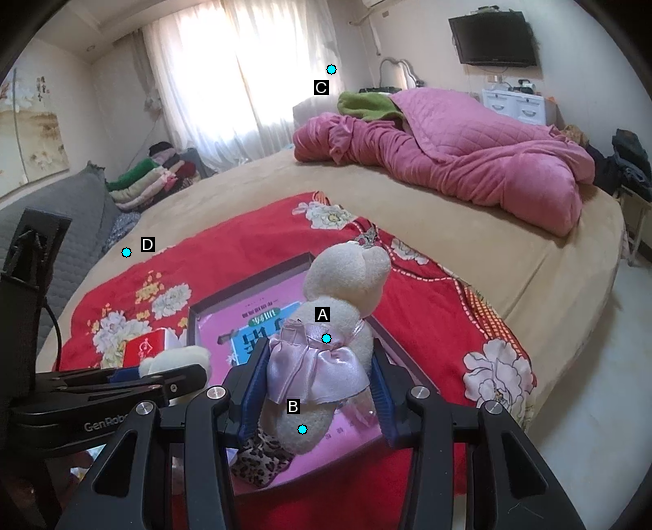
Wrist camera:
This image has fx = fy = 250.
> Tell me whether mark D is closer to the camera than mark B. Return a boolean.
false
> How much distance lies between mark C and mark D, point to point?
It's about 293.9 centimetres.
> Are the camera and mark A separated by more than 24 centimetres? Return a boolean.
false
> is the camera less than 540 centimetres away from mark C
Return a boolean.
true
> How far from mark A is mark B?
About 3.8 centimetres apart.
